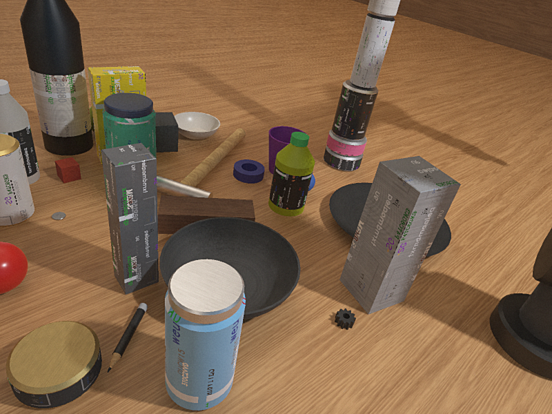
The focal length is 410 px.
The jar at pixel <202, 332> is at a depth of 0.345 m.
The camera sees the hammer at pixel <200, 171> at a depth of 0.760 m.
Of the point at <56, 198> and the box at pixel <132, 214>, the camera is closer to the box at pixel <132, 214>.
